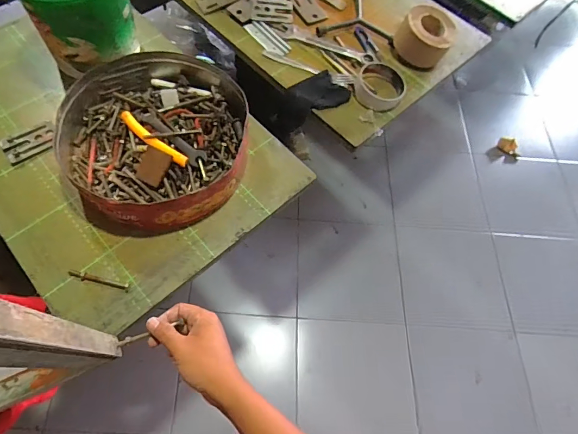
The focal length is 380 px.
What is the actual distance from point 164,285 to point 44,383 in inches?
6.52

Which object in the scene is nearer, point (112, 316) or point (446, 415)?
point (112, 316)

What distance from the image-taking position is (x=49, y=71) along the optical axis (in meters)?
0.633

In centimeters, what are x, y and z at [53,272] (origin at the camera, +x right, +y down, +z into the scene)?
(-30.8, 7.3, 47.8)

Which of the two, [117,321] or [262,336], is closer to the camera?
[117,321]

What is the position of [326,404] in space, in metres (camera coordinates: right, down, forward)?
(0.140, 0.710, 1.471)

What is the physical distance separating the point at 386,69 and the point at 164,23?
85.5cm

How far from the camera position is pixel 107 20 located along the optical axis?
54.3 cm

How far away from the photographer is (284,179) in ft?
1.911

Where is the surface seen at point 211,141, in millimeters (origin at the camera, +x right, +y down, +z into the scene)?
(-115, -111, 556)

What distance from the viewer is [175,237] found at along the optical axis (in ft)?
1.705

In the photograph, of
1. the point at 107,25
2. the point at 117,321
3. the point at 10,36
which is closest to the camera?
the point at 117,321

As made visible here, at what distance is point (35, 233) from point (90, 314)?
0.146 metres

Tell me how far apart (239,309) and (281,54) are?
0.974 meters

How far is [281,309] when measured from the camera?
1404mm

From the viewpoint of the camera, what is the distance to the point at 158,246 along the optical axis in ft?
1.684

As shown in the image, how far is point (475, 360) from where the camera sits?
1609mm

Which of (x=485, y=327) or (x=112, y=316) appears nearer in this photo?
(x=112, y=316)

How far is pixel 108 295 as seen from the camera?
475 millimetres

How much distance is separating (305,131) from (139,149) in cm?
124.1

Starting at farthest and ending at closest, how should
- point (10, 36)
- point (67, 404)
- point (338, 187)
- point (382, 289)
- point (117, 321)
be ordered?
point (338, 187), point (382, 289), point (67, 404), point (10, 36), point (117, 321)

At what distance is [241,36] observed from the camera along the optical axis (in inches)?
27.68

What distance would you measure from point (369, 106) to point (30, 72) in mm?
583
